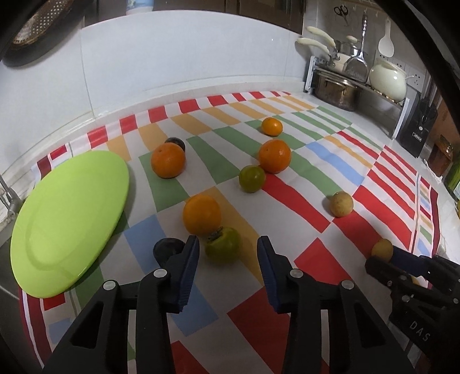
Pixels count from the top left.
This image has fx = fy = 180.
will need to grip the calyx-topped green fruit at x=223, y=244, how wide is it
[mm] 25 millimetres
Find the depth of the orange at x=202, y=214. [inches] 5.3 inches
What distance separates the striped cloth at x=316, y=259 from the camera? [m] 0.134 metres
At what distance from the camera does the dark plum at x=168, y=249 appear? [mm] 117 millimetres
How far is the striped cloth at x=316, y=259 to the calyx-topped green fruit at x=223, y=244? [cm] 8.5 centimetres
